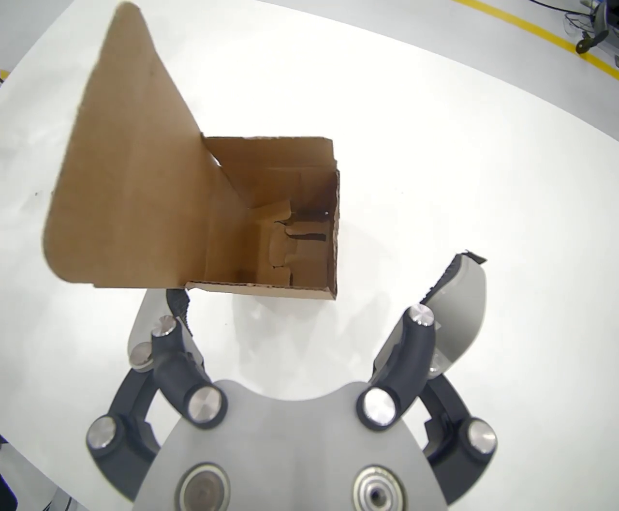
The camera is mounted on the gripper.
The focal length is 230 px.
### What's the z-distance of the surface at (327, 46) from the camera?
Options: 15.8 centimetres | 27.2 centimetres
27.2 centimetres

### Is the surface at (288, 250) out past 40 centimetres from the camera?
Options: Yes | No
No

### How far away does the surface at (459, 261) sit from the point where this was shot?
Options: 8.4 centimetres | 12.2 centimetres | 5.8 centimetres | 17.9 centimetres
8.4 centimetres

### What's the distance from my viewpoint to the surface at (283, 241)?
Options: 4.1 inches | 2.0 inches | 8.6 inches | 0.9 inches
8.6 inches

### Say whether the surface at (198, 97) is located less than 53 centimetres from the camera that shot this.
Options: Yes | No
Yes

